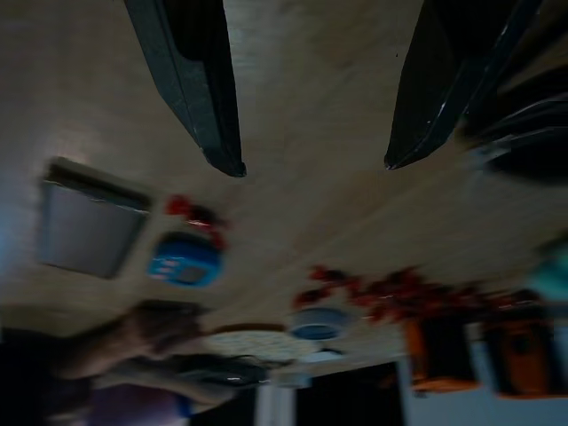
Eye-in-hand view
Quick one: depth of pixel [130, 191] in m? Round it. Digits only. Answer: 0.24
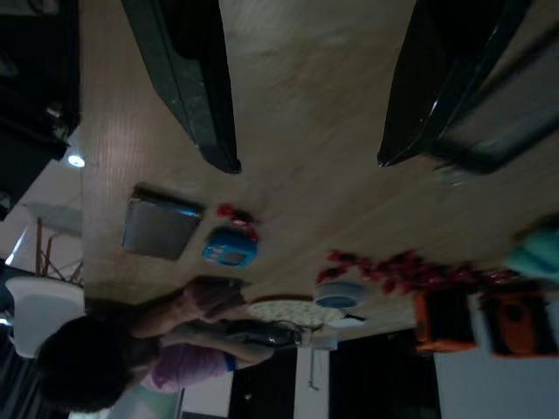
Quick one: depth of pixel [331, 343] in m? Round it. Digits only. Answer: 0.94
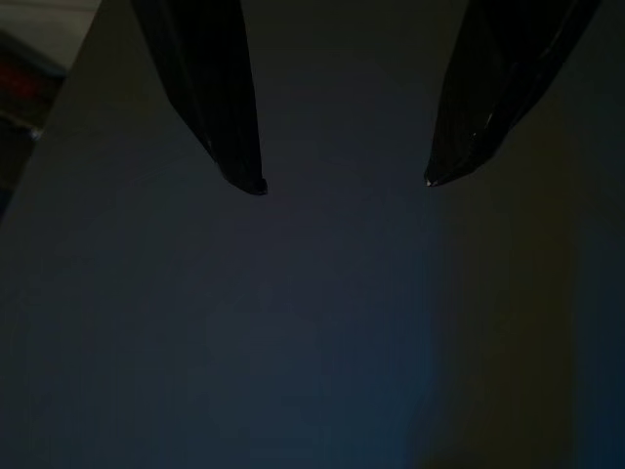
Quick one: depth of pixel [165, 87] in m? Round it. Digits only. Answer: 0.08
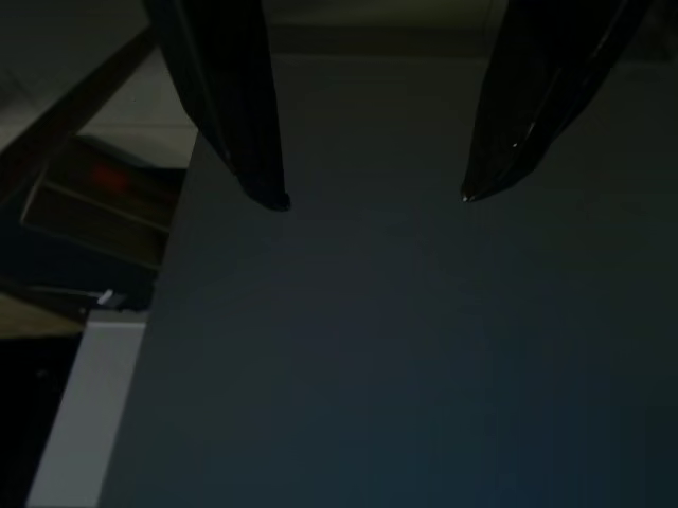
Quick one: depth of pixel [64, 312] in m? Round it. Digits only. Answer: 0.53
